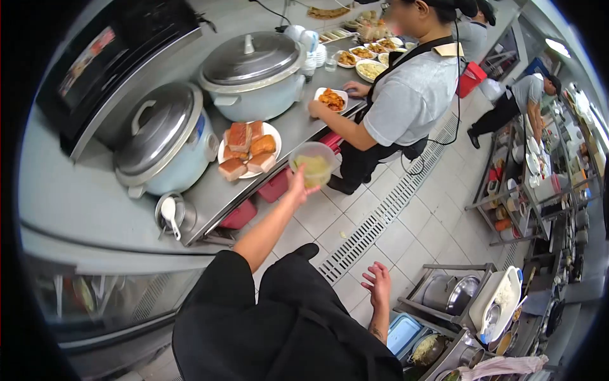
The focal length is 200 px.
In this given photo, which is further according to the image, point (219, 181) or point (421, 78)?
point (219, 181)

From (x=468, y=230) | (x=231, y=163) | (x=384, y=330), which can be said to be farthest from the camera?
(x=468, y=230)

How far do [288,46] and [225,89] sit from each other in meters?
0.294

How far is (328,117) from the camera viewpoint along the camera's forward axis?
67.1 cm

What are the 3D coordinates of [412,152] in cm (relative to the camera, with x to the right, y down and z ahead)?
(38.5, -17.9, 73.7)

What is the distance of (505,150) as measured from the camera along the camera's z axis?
1429 millimetres

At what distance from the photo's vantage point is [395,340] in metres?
0.898

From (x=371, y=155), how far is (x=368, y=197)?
2.710ft

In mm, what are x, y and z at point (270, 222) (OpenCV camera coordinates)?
(-115, 62, 445)

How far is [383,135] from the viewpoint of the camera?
513 millimetres

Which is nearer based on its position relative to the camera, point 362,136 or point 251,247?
point 251,247

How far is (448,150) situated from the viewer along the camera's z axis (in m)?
1.811

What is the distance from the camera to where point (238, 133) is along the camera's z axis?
0.633 metres

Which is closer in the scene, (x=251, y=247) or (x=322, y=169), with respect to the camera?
(x=251, y=247)

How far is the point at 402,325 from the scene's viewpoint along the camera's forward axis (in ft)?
3.061

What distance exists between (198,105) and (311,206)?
1.126m

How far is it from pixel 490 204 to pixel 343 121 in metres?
1.619

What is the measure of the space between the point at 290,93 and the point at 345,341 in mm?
812

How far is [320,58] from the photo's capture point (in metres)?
0.873

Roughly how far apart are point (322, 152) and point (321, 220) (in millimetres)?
928

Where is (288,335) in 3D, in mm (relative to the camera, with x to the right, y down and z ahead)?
(-36, 158, 178)

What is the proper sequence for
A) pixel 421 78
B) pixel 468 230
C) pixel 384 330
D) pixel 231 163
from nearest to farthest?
pixel 421 78 < pixel 384 330 < pixel 231 163 < pixel 468 230

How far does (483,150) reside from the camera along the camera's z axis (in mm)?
1776
